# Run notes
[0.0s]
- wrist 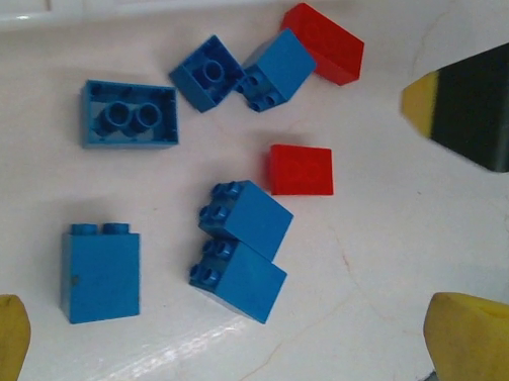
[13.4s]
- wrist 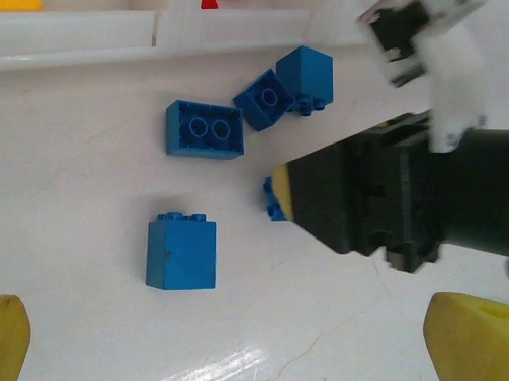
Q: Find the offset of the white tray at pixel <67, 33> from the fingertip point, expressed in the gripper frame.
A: 3.2 inches left; 1.8 inches up; 5.7 inches forward
